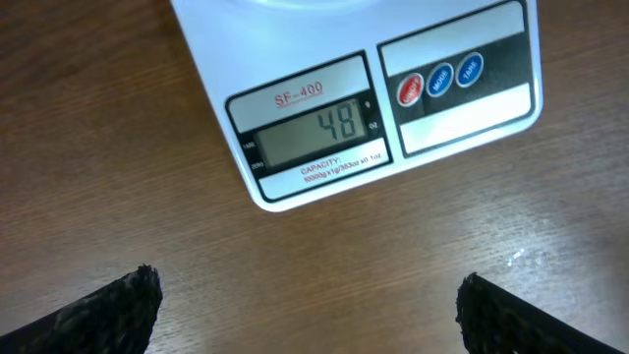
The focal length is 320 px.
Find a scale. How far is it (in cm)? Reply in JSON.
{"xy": [361, 88], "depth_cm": 14.9}
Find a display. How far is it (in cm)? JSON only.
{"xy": [328, 127], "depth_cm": 15.4}
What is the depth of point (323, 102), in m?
0.150
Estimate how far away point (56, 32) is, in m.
0.160
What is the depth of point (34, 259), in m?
0.184
